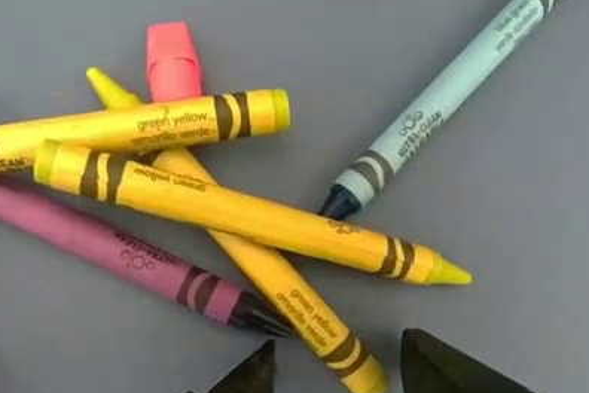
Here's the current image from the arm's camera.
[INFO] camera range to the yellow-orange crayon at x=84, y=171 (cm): 8.5
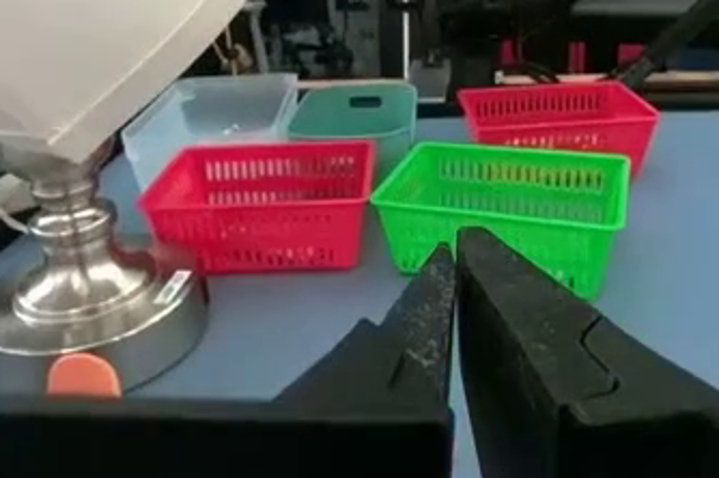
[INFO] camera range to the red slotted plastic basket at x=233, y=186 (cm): 54.8
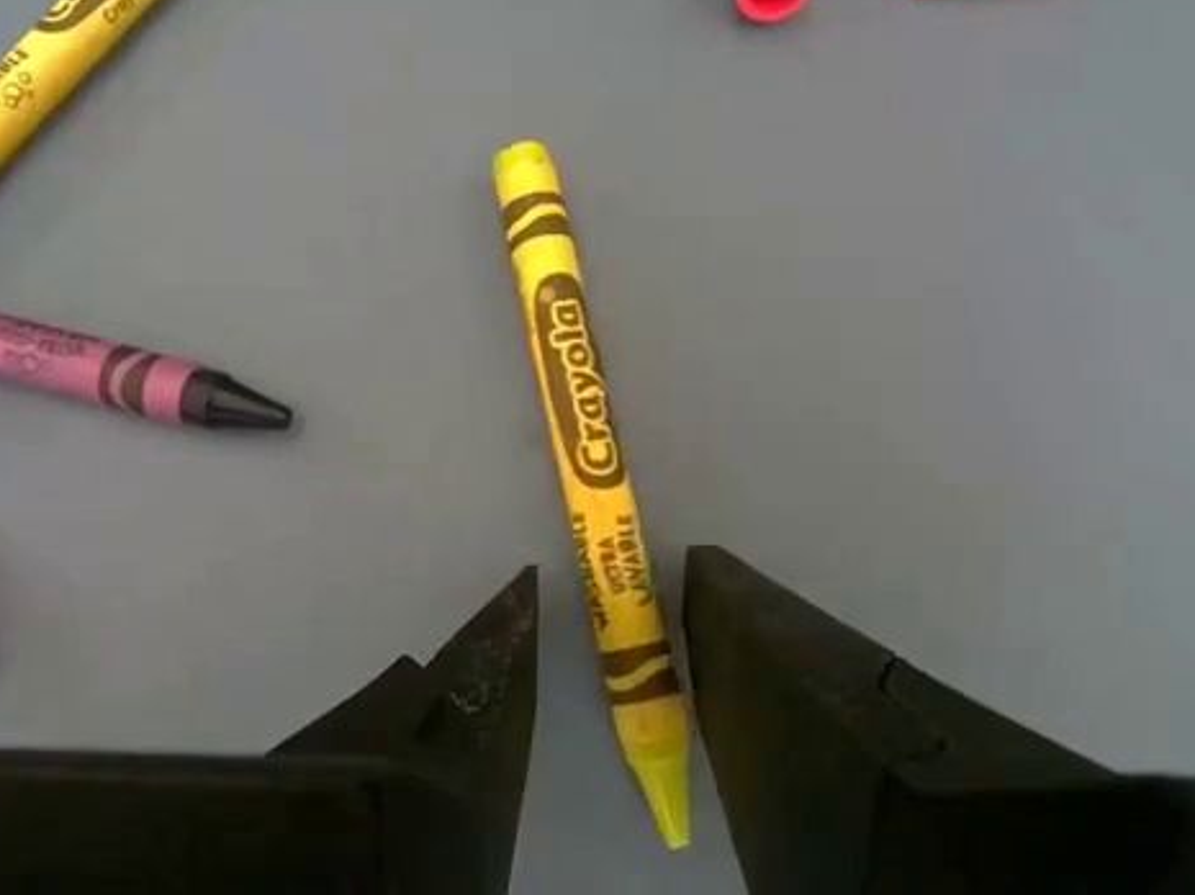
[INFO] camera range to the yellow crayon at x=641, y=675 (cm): 9.9
